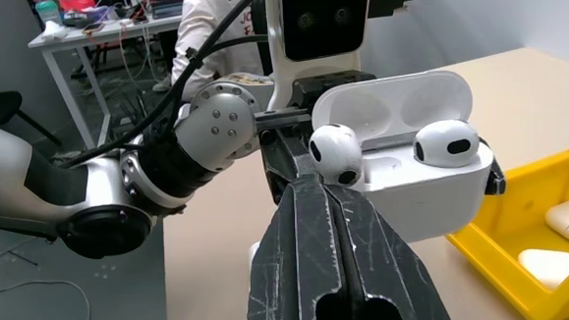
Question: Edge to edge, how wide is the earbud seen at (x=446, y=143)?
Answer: 1.9 centimetres

